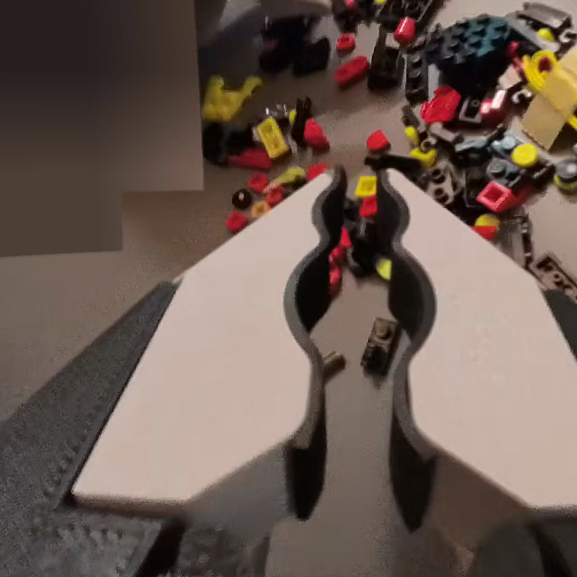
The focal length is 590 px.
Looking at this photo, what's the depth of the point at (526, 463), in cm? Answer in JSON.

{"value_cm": 6.7}

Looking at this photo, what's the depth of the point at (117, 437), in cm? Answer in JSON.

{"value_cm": 7.6}

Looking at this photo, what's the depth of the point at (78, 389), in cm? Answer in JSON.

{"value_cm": 8.3}

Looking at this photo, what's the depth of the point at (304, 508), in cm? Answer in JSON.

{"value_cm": 14.0}

